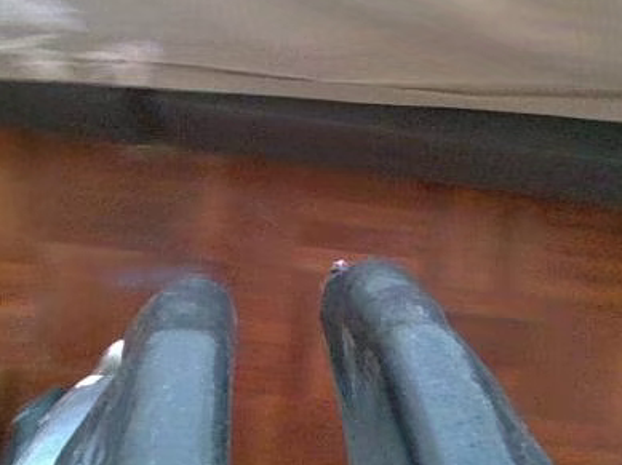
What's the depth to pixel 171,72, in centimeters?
40.4 centimeters

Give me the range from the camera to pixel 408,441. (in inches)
2.4 inches

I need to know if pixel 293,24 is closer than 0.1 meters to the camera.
No

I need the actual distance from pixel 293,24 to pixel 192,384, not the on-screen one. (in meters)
0.306 meters

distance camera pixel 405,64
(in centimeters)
39.4 centimeters

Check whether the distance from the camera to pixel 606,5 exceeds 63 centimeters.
No

